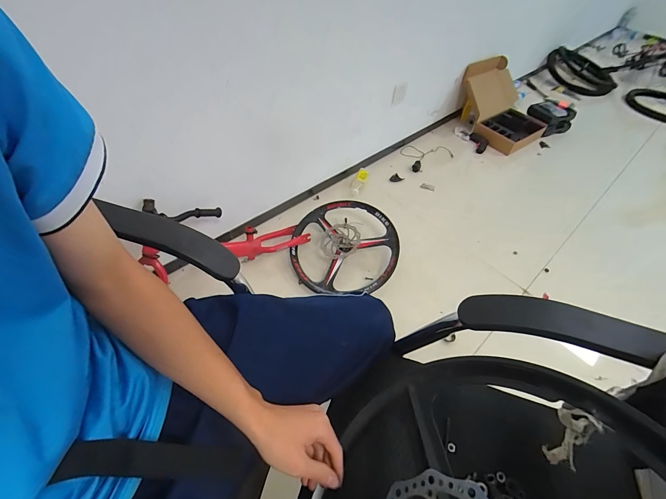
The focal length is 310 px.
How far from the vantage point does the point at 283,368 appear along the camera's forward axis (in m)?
0.429

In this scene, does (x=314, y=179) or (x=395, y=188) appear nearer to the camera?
(x=395, y=188)

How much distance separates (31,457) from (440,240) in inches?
50.55

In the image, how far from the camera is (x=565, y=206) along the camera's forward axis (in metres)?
1.462

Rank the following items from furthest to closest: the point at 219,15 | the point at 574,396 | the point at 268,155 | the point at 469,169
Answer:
the point at 469,169 → the point at 268,155 → the point at 219,15 → the point at 574,396

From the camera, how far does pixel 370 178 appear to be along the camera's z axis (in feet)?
5.028

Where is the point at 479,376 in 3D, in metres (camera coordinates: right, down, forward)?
(0.173, 0.151, 0.362)

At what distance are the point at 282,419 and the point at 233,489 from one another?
10.6cm

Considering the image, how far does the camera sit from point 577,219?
1.428 meters

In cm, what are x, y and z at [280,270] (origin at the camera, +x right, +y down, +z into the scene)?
(-20.2, 8.3, 117.8)

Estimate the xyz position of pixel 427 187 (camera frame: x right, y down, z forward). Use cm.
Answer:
(48.2, -31.4, 155.2)

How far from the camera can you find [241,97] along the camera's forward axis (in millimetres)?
870

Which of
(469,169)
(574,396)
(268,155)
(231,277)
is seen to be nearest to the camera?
(574,396)

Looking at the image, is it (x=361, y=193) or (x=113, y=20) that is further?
(x=361, y=193)

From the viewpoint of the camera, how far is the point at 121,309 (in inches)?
12.81

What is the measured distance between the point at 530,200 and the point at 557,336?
4.518 ft

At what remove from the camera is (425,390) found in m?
0.403

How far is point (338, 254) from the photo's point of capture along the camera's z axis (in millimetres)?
1126

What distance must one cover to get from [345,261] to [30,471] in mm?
1042

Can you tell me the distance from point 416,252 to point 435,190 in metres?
0.492

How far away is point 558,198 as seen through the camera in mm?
1509

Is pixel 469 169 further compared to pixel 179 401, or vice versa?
pixel 469 169

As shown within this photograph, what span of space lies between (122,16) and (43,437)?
0.807 meters
